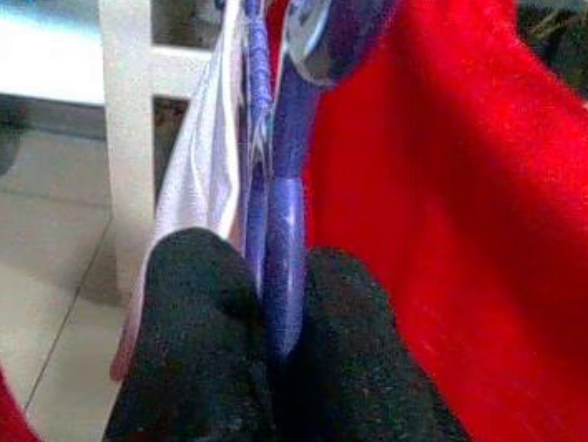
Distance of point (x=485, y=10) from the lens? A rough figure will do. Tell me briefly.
The depth is 0.21 meters.
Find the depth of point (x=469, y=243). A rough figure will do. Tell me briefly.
Point (x=469, y=243) sits about 0.23 meters away.
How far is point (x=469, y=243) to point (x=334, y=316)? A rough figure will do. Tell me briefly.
Around 0.16 meters, point to point.
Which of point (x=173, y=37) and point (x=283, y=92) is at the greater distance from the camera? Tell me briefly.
My answer is point (x=173, y=37).
